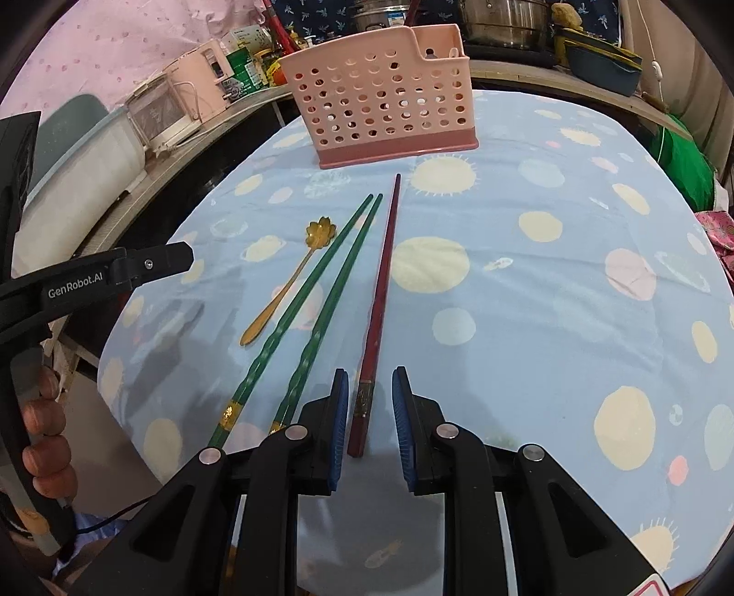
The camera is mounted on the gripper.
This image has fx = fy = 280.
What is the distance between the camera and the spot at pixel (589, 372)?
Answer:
11.6 cm.
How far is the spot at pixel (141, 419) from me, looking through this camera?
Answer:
16.9 cm.
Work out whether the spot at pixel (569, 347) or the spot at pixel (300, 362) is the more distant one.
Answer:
The spot at pixel (300, 362).
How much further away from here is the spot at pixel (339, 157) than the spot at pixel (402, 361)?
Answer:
13.8 cm.
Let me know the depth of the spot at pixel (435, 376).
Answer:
14.2 cm.
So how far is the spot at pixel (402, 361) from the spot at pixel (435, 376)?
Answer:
2.0 cm.
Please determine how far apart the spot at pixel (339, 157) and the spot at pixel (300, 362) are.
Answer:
23.9 cm.
